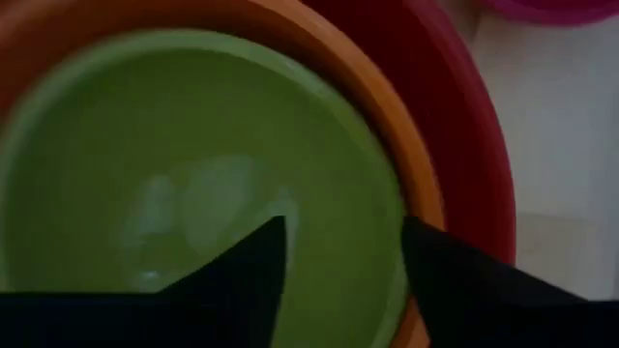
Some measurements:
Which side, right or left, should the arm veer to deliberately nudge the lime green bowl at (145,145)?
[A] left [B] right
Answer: [A]
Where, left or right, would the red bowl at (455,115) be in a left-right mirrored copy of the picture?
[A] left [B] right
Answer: [A]
